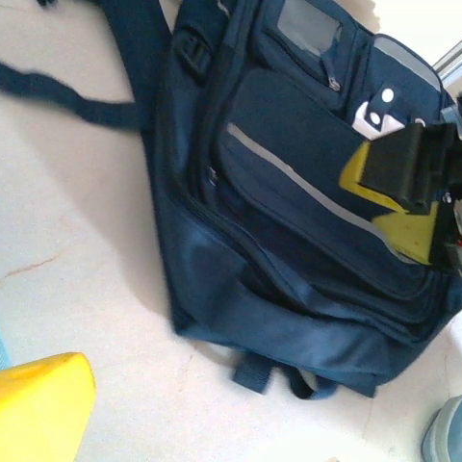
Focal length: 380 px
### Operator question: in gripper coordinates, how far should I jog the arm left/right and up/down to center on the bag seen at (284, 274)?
right: 4 millimeters and down: 62 millimeters

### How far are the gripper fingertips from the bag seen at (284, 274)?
156 millimeters

